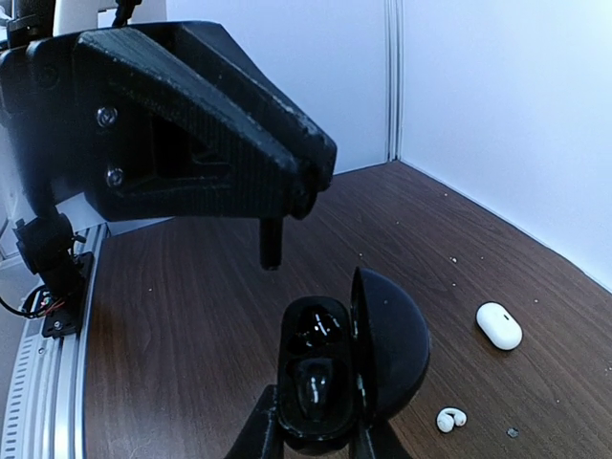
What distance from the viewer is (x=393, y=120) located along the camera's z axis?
0.79 meters

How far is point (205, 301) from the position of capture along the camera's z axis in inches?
16.09

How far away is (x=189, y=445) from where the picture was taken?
24.2 cm

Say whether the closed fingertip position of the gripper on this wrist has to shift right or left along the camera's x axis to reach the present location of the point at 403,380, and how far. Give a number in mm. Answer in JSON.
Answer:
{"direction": "right", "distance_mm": 18}

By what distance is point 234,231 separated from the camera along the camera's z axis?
1.796 ft

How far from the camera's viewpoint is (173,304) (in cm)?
40.4

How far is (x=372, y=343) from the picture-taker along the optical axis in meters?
0.07

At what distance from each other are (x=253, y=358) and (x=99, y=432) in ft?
0.64

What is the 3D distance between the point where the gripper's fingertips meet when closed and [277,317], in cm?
29.7

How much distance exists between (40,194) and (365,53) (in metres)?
0.75

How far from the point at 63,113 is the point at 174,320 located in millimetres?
354

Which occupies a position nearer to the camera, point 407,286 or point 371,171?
point 407,286

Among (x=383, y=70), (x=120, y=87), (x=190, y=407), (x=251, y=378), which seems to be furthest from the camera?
(x=383, y=70)

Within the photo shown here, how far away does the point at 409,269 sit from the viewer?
44.0 cm

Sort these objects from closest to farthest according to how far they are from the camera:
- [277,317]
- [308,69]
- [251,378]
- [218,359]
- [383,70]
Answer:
[251,378], [218,359], [277,317], [308,69], [383,70]

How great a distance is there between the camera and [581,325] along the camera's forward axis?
1.013 ft

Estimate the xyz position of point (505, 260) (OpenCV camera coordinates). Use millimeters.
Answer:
(299, 51, 436)

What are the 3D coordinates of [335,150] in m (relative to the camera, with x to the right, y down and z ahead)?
(0.007, -0.021, 0.086)

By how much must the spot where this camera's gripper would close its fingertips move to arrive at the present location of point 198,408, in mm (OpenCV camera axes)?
(-114, 127, 185)

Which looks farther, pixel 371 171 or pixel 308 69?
pixel 371 171

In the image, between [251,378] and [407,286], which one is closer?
[251,378]

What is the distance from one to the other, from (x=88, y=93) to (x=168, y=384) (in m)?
0.32

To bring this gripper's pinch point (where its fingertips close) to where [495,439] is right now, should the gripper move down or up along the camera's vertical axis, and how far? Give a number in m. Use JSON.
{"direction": "down", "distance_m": 0.143}

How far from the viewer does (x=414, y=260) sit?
1.498 feet

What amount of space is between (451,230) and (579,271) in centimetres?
23.5

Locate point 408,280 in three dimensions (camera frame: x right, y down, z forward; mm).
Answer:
(133, 72, 422)

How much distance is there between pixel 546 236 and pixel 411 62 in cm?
48.5
